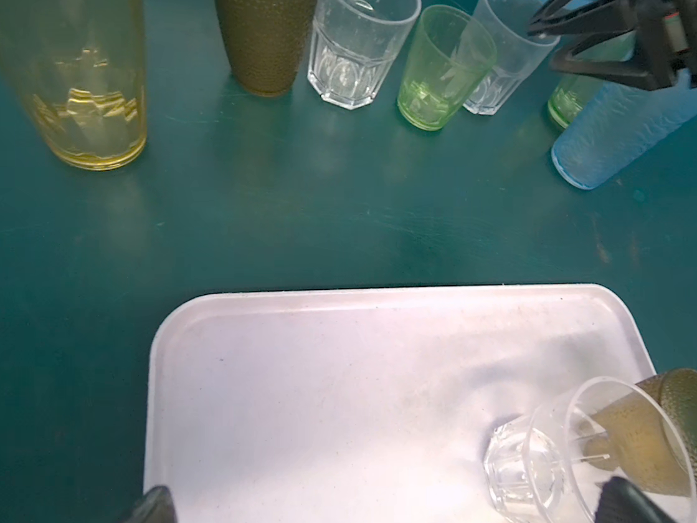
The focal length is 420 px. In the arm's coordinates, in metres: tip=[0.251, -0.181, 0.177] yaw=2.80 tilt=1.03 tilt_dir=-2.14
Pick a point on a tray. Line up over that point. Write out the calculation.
Tray: pixel (329, 404)
Where the gripper would land: (276, 516)
Offset right in the picture ≈ 0.026 m
Offset up in the picture ≈ 0.056 m
Picture right, in the arm's axes = (cos(yaw), sin(yaw)) = (cos(2.80), sin(2.80)) = (-0.942, 0.335)
Picture up, in the arm's axes = (-sin(yaw), cos(yaw)) = (-0.335, -0.942)
Move = offset right * picture right + offset up * picture up = 0.026 * (-0.942, 0.335) + 0.056 * (-0.335, -0.942) = (-0.043, -0.044) m
Goal = tip + move = (0.251, -0.181) + (-0.043, -0.044) = (0.208, -0.225) m
Distance to move = sqrt((-0.043)^2 + (-0.044)^2) = 0.062 m
Lined up before the move (within 0.02 m)? 0.062 >= 0.02, so no
